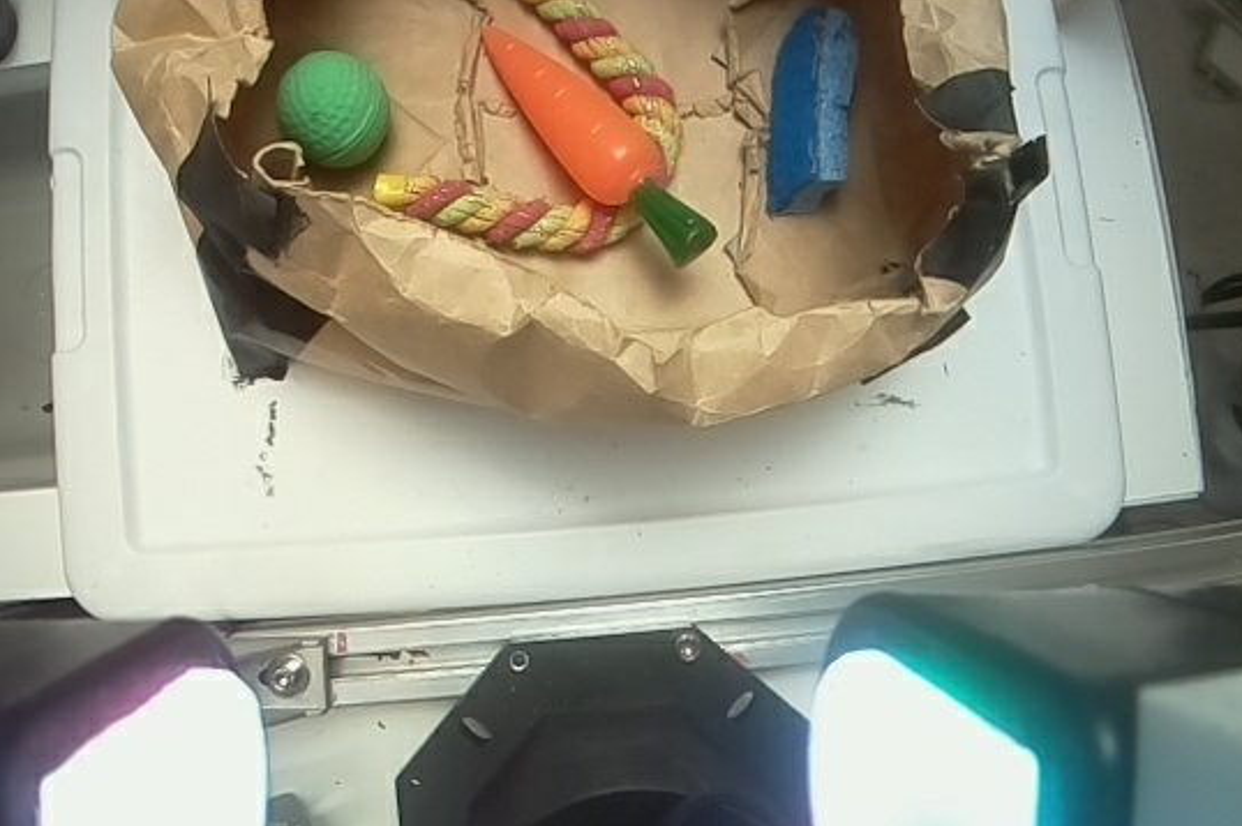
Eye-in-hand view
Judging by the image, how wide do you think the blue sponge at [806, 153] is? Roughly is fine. 3 cm
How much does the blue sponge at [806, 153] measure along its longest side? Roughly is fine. 8 cm
